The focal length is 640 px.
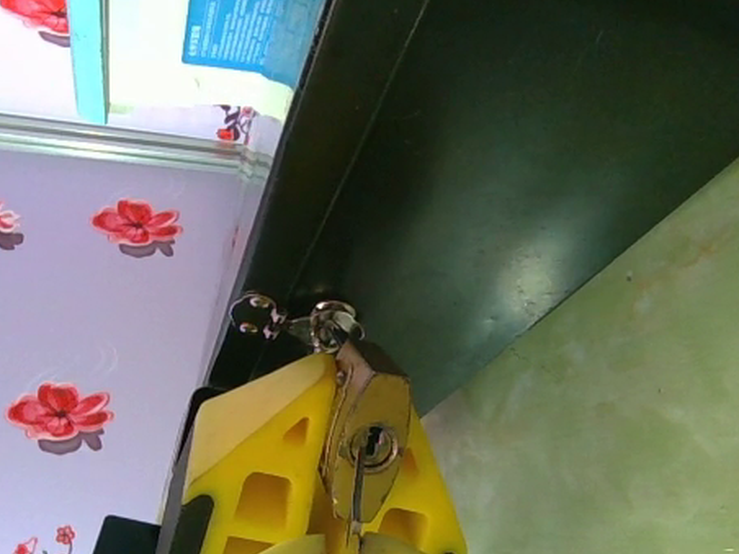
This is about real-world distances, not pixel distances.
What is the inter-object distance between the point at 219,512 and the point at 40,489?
71.3 cm

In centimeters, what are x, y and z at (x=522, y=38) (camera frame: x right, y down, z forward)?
(2.7, -4.2, 11.7)

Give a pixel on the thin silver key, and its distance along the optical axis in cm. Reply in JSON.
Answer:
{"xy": [355, 505], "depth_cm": 11.7}

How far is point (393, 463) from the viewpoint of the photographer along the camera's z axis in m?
0.12

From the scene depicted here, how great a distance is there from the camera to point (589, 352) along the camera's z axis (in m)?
0.21

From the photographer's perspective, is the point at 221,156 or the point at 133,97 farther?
the point at 221,156

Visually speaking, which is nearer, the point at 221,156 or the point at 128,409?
the point at 128,409

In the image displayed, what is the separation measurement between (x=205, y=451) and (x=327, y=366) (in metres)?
0.03

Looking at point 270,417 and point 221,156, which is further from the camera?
point 221,156

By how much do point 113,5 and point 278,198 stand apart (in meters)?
0.28

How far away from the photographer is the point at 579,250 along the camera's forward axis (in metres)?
0.18

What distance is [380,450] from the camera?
0.12 meters

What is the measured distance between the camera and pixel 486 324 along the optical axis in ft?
0.67

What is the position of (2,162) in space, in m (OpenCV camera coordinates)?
(-0.496, -0.155, 0.838)

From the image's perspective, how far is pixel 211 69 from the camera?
0.43m

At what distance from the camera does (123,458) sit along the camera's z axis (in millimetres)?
745

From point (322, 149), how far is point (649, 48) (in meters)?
0.06

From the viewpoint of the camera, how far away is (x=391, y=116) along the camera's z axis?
0.13 metres
